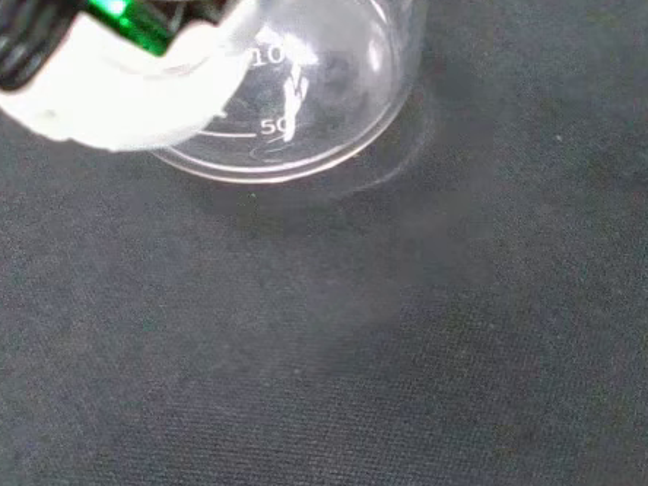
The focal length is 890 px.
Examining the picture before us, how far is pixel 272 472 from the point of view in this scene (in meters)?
0.15

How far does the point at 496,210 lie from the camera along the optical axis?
0.589 feet

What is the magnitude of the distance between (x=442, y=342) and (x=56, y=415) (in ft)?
0.23

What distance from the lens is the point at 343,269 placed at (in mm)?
169

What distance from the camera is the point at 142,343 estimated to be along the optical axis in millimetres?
157

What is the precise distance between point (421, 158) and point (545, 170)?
2.6 centimetres

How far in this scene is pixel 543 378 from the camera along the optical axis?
0.523 feet

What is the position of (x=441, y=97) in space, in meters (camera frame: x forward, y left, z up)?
(0.196, -0.026, 0.032)

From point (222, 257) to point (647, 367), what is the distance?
0.08m

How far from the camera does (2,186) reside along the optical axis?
17.4 cm

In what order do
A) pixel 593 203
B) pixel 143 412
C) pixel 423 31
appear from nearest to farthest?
pixel 143 412
pixel 593 203
pixel 423 31

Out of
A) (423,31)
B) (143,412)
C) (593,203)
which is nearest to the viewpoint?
(143,412)

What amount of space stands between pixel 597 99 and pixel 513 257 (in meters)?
0.05

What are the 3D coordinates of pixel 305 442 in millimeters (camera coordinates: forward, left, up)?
(149, 3, -34)

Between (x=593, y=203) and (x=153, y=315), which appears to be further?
(x=593, y=203)

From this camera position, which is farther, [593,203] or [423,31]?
[423,31]

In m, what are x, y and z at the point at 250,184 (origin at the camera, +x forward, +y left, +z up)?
(0.179, 0.015, 0.012)

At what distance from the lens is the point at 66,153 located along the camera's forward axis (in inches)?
7.06

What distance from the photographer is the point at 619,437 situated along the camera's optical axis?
0.15 metres

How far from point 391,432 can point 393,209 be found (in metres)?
0.05

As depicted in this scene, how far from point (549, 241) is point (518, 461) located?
0.154ft

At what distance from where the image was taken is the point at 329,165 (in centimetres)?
18.3

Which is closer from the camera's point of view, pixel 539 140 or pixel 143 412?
pixel 143 412
